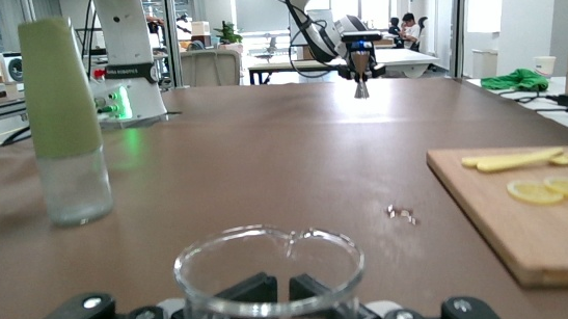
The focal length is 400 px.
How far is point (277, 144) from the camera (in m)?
0.775
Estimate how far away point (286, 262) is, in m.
0.153
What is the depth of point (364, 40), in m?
1.011
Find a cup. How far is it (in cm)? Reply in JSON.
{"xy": [272, 307], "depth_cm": 10.8}
